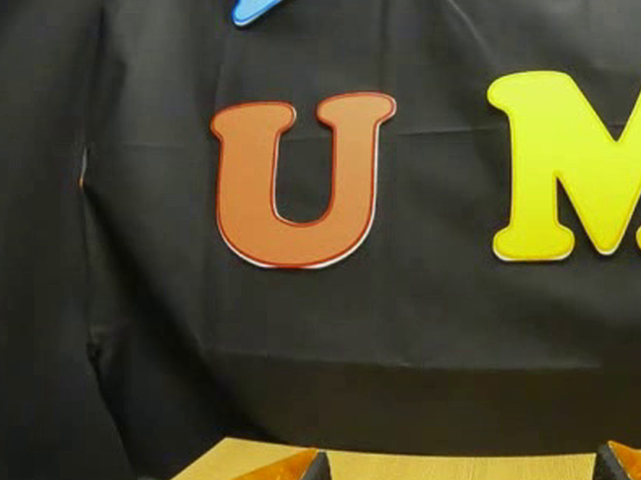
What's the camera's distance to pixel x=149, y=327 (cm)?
84.1
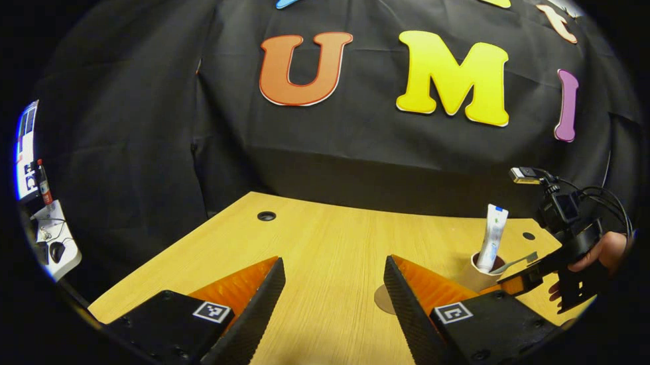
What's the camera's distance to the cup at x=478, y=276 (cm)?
23.7
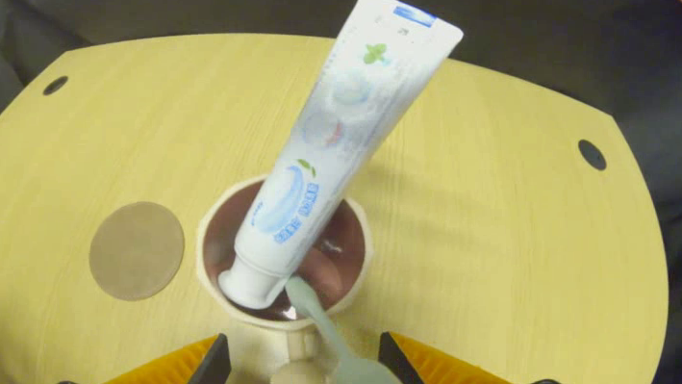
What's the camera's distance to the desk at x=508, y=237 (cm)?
23.6
